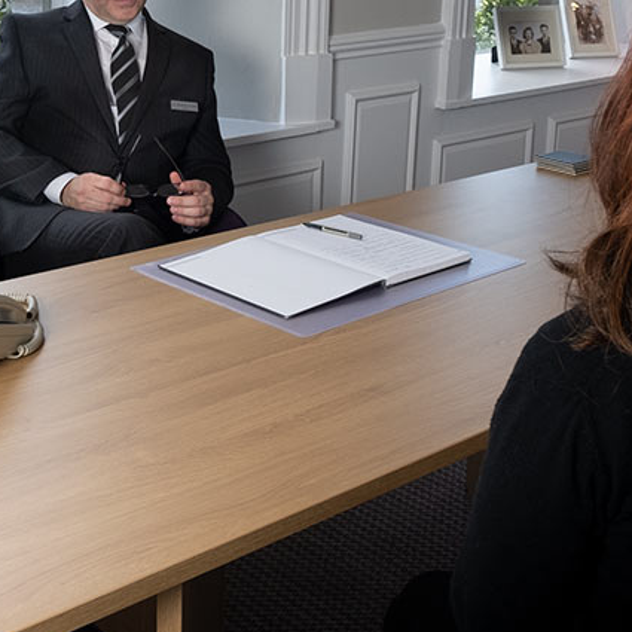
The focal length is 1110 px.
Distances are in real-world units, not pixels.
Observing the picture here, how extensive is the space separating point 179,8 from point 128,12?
0.81m

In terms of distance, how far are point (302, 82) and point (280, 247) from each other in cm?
145

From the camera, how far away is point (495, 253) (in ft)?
7.22

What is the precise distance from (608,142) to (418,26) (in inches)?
110

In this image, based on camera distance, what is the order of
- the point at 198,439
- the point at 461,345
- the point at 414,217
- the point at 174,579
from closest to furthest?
the point at 174,579, the point at 198,439, the point at 461,345, the point at 414,217

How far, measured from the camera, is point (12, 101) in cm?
267

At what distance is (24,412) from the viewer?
1.47 metres

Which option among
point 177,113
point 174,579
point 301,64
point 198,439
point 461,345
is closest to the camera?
point 174,579

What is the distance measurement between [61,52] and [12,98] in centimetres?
17

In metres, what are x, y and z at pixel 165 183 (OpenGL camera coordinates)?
(-0.39, 0.35, -2.87)

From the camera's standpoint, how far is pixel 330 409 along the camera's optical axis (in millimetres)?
1531

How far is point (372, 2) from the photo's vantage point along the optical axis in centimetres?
358

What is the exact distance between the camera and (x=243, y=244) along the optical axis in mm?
2123

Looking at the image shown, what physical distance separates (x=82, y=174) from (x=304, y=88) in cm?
106

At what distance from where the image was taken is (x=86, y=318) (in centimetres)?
180

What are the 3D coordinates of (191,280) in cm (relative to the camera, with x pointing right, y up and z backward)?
(-22, 6, -198)

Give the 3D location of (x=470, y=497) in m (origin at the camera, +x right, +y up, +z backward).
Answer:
(0.37, -0.44, -2.86)

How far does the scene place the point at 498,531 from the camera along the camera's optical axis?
1.11 meters

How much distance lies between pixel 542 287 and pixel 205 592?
89cm

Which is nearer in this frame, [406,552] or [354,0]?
[406,552]

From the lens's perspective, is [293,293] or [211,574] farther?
[293,293]

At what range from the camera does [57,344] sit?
1693 mm

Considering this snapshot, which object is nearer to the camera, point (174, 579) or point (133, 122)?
point (174, 579)
